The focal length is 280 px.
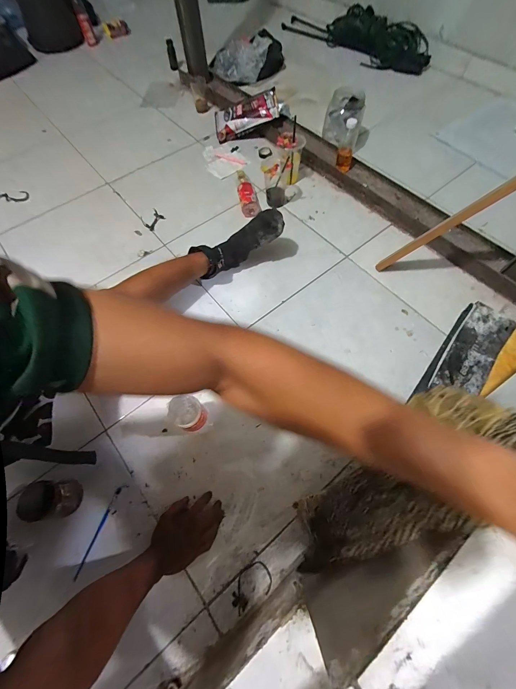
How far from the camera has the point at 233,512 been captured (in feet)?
1.865

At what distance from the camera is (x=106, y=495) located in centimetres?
58.3

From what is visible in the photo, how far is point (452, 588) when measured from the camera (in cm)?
21.7

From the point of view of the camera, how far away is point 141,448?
2.054 ft

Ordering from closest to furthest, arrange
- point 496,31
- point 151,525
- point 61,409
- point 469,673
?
1. point 469,673
2. point 151,525
3. point 61,409
4. point 496,31

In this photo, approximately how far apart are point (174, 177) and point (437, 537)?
1.257m

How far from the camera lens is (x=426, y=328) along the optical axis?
0.743m

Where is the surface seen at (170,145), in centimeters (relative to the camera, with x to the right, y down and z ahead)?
(-36.5, -83.5, 117.7)

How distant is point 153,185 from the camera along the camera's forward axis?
3.590ft

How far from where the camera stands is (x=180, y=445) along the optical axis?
628 millimetres

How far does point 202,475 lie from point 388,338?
0.563m

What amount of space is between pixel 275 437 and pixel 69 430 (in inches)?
19.98

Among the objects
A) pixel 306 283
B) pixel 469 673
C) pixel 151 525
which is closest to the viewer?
pixel 469 673

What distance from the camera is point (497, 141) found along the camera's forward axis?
1.171 meters

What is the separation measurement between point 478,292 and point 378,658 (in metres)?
0.870

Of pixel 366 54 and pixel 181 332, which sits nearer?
pixel 181 332

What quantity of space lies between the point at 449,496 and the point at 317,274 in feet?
2.394

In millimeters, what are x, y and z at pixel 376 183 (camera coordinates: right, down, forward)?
(408, -556, 969)

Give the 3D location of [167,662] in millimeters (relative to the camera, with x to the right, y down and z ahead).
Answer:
(-154, 540, 477)

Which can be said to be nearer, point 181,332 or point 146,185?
point 181,332

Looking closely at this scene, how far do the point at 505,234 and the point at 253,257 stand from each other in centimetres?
110.8

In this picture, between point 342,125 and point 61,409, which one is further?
point 342,125

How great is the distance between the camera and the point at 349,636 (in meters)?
0.240
